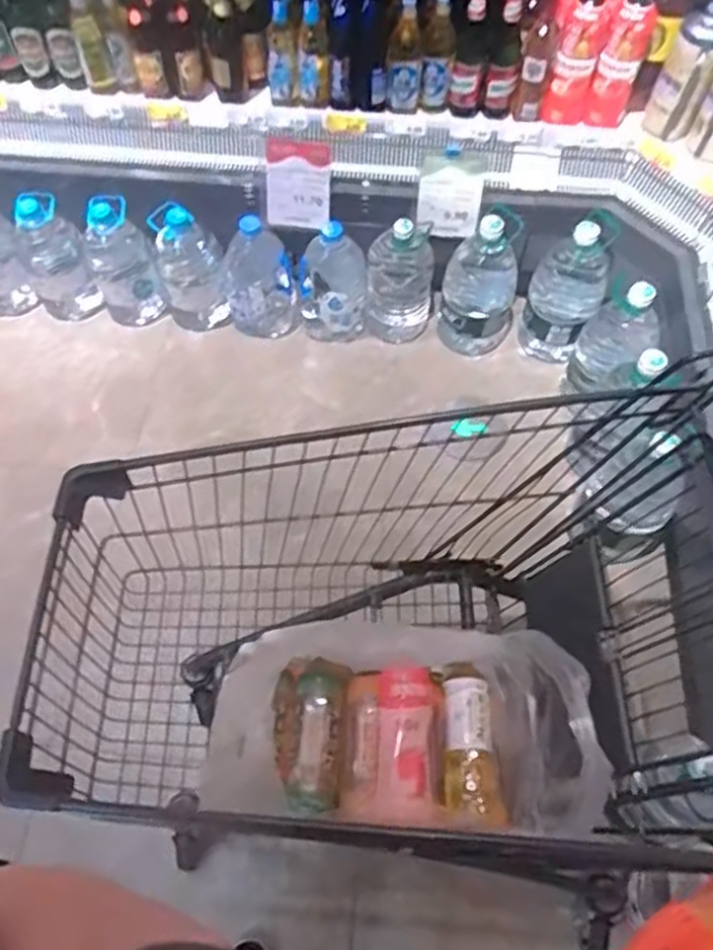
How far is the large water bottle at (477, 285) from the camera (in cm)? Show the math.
Opposite edges: (490, 213), (469, 356)
True size ≈ 33.9 cm
Size in the image = √((490 − 469)² + (356 − 213)²) = 145 px
Focal length ≈ 730 px
Depth = focal length × true size ÷ size in the image = 730 × 33.9 ÷ 145 = 170.7 cm
